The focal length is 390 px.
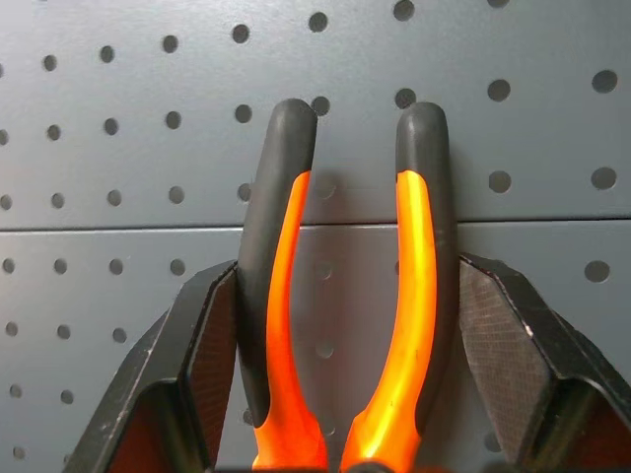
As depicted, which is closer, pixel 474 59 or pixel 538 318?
pixel 538 318

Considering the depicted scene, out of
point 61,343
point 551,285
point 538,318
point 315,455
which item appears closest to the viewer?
point 538,318

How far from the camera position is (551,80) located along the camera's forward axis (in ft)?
0.351

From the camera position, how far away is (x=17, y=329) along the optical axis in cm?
14.8

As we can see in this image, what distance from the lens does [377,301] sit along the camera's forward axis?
11.6cm

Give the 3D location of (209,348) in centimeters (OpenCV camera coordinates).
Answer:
(-1.9, 2.0, 7.1)

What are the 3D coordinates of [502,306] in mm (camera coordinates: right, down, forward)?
(36, 13, 73)

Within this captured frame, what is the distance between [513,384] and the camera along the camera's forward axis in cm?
6.9

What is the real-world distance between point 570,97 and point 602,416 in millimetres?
87

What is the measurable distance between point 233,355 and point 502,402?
0.183ft

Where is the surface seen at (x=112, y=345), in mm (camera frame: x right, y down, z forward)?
(-71, 39, 138)

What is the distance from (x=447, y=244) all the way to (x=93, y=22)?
0.145 meters

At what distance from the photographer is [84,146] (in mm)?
140

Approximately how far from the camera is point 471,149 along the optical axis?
0.367 ft

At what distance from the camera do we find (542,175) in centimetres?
10.8

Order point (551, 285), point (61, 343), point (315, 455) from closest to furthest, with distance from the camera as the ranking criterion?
point (315, 455)
point (551, 285)
point (61, 343)

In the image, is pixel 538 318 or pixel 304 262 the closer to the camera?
pixel 538 318

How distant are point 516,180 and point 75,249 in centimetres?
15.0

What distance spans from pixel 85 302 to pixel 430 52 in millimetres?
144

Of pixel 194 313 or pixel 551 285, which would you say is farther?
pixel 551 285

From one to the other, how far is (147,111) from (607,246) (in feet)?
0.489

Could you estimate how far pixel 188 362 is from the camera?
63 millimetres

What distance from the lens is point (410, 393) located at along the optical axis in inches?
3.23
